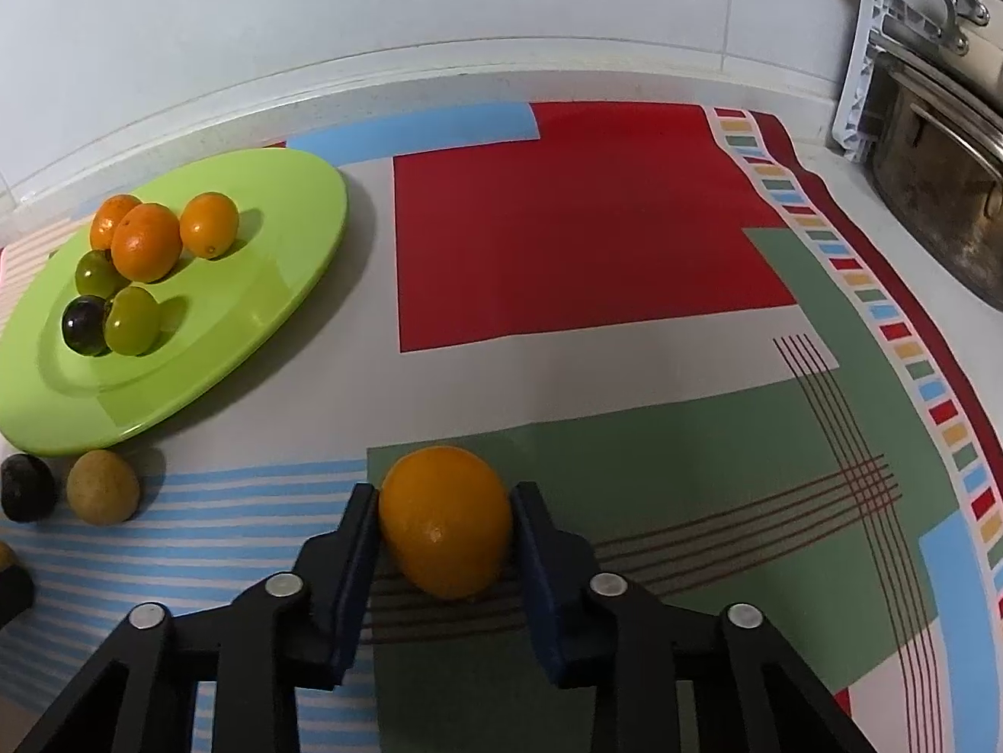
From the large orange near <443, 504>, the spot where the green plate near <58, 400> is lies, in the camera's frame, 169 millimeters left, 16 millimeters up and 54 millimeters forward.
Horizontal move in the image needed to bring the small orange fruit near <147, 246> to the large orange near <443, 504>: right.
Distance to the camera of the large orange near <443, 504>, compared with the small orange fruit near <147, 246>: closer.
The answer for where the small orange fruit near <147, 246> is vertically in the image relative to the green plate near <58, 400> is up.
